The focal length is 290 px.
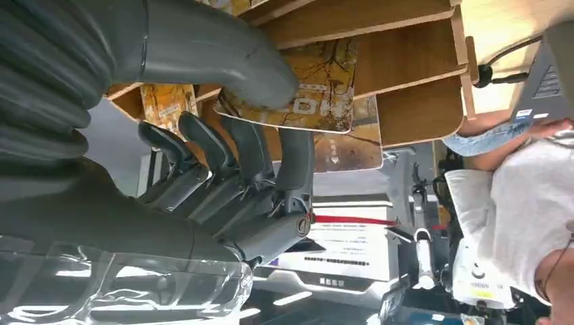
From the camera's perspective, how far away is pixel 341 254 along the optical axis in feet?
20.438

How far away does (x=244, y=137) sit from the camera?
0.148 meters

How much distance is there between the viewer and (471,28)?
0.277 m

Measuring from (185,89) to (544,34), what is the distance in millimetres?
331

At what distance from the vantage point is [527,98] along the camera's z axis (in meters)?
0.390

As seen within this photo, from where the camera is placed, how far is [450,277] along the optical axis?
67.70 inches

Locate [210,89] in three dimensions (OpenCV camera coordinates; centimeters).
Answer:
(-4.7, -4.6, 17.6)

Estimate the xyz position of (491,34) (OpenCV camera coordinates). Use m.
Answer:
(0.201, -0.129, 0.286)

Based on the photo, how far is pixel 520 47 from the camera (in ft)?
0.992

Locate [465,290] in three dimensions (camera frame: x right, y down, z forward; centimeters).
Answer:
(98.6, 69.6, 161.1)

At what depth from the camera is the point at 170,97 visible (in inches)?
7.61

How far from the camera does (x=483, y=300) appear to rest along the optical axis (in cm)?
157.3

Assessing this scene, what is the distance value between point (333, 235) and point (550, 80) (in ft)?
20.682

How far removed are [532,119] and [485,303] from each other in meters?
1.557

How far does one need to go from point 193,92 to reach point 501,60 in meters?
0.345

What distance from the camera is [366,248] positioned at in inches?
232.71
